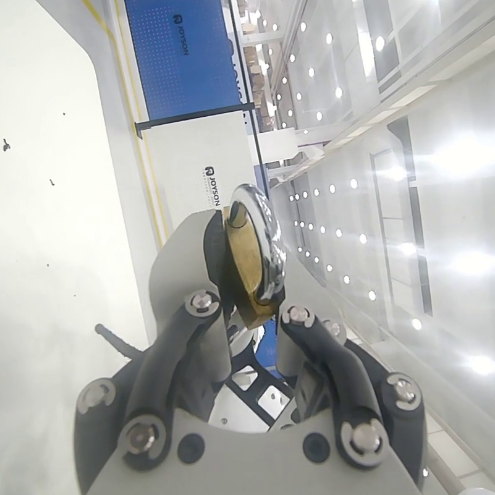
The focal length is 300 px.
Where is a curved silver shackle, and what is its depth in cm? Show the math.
Pixel: (249, 204)
Edges: (239, 186), (279, 293)
Size in pixels = sqrt((279 - 239)**2 + (293 - 186)**2) = 114 px
True size ~ 4.2 cm
Distance from the camera = focal length * true size / size in pixels = 300 * 4.2 / 114 = 11.1 cm
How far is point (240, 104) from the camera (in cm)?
285.8
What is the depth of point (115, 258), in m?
0.473
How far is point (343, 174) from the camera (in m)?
6.223
